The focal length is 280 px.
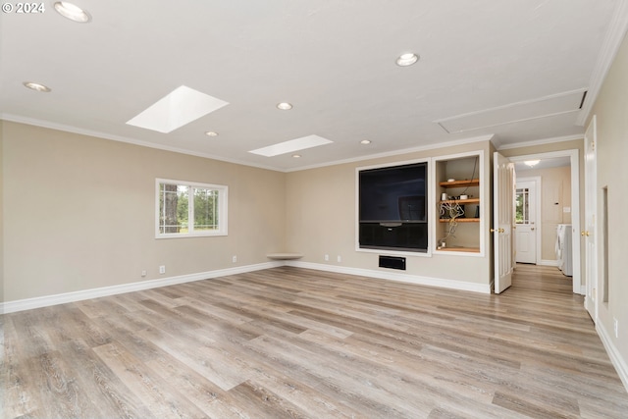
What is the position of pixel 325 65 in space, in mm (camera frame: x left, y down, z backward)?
(-97, -1237, -2406)

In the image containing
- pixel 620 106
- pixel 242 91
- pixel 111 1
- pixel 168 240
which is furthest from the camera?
pixel 168 240

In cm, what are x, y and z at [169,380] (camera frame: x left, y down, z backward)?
(103, 122, -200)

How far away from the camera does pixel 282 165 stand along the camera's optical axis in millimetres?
6719

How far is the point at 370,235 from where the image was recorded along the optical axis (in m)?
5.68

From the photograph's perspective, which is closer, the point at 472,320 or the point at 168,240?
the point at 472,320

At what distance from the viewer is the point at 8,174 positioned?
3.52m

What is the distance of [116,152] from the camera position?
14.6 feet

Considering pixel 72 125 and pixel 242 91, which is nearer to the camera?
pixel 242 91

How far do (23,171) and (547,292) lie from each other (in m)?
7.70

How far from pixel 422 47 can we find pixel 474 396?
8.15 ft

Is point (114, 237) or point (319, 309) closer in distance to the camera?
point (319, 309)

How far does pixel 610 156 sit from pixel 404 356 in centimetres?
236

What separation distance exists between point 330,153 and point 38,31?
14.0 feet

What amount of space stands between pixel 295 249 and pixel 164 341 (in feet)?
14.6

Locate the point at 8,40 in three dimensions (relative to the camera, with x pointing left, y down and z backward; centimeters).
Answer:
(227, -126, -209)

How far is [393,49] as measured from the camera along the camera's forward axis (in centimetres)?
218

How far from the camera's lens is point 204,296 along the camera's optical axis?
4191mm

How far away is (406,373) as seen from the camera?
82.4 inches

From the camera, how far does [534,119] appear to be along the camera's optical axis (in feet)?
12.0

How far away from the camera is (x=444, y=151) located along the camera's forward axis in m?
4.81

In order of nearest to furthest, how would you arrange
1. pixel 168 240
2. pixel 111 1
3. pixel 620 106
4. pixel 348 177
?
pixel 111 1
pixel 620 106
pixel 168 240
pixel 348 177

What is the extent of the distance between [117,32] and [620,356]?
14.1ft
